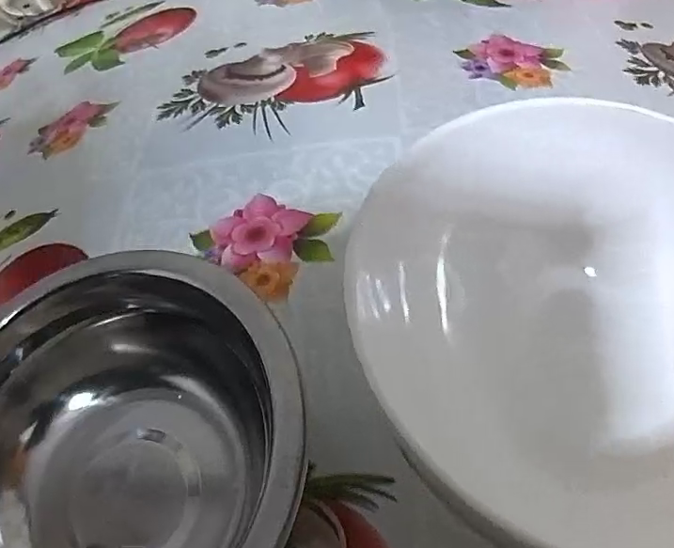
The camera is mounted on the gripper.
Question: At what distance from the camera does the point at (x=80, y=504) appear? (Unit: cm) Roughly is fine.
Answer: Estimated at 15 cm.

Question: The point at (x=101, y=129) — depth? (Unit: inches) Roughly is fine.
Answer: About 12 in from the camera.

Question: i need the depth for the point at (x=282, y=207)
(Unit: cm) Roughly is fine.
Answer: It's roughly 23 cm from the lens.

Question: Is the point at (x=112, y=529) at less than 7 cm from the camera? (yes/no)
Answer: No.

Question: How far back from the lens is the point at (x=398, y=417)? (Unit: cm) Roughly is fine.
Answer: The camera is 9 cm from the point at (x=398, y=417).

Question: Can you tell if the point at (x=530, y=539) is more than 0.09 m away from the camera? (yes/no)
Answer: No.

